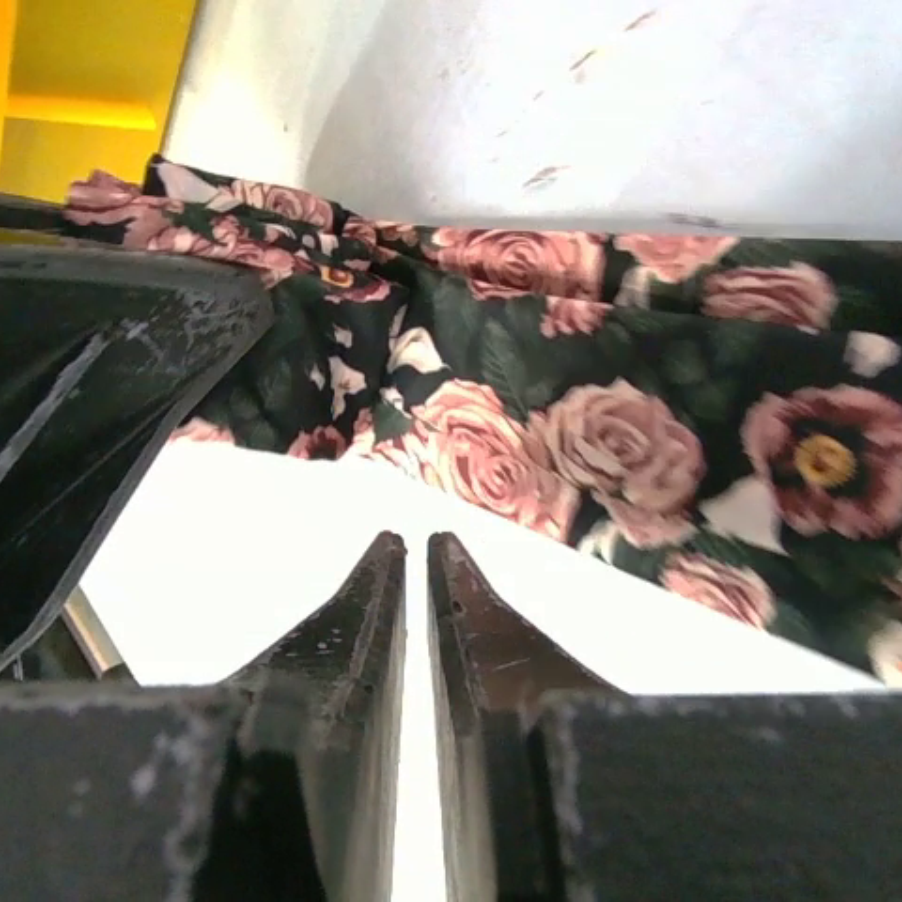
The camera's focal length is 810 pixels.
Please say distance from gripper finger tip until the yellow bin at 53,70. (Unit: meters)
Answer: 0.136 m
